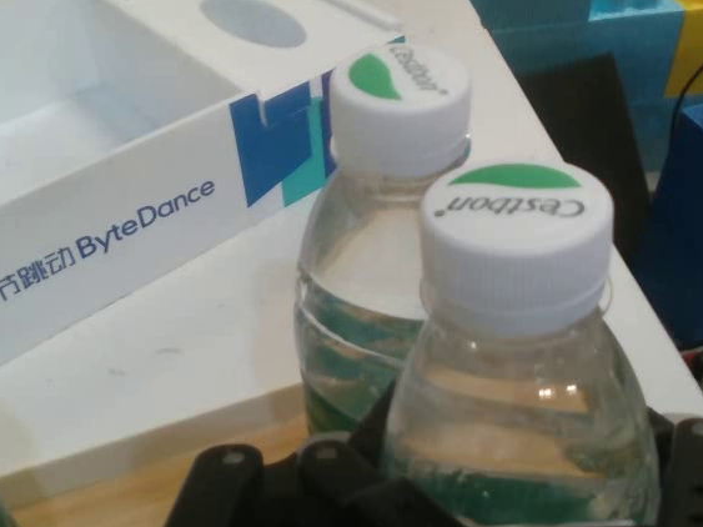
Q: Taking depth into account, what's the distance between the point at (x=535, y=66) and the point at (x=90, y=483) in m? Digits only.
A: 1.013
Q: In the actual world, the point at (x=440, y=139) is how far from the point at (x=25, y=475) in m? Digits only.
A: 0.218
Q: I'd like the distance from the camera to the point at (x=440, y=139). In m, please. Digits only.
A: 0.160
Q: How far does the camera sit from the point at (x=349, y=351) in m? Digits only.
A: 0.194
Q: Measure the straight-line distance from the point at (x=349, y=351) to the point at (x=224, y=96). In m, please. Digits only.
A: 0.242
Q: Need depth of the point at (x=25, y=475) from the camera. In m, please. Digits only.
A: 0.287
Q: Which is closer to the camera if you compare the point at (x=535, y=66) and the point at (x=90, y=483)?
A: point at (x=90, y=483)
